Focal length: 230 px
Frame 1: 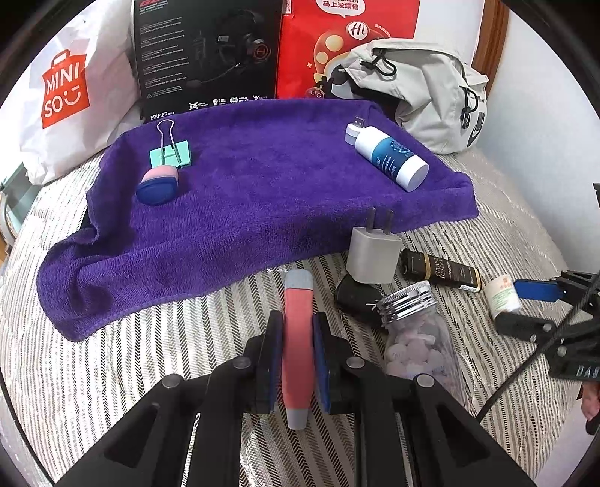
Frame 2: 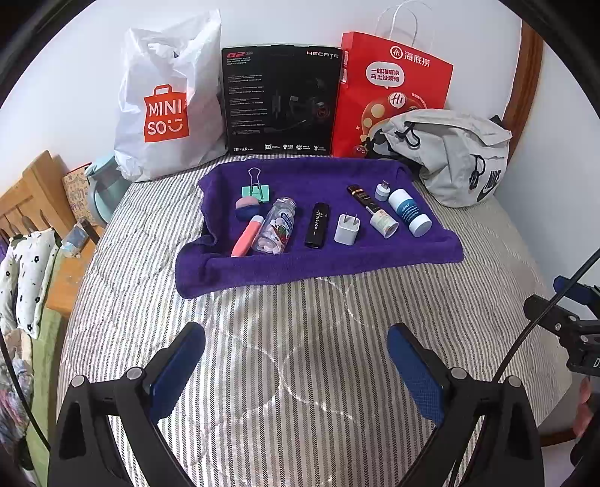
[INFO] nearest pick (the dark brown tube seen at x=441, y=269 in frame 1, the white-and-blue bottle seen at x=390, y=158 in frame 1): the dark brown tube
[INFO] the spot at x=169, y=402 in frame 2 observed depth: 65 millimeters
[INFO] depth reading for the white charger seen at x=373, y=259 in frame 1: 127 millimeters
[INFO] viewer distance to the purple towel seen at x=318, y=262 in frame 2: 255 millimeters
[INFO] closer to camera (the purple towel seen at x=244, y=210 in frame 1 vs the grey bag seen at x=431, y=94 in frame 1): the purple towel
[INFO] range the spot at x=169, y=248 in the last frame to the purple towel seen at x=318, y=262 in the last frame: 211 millimeters
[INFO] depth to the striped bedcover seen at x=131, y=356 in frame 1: 103 millimeters
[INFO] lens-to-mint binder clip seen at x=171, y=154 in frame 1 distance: 185 millimeters
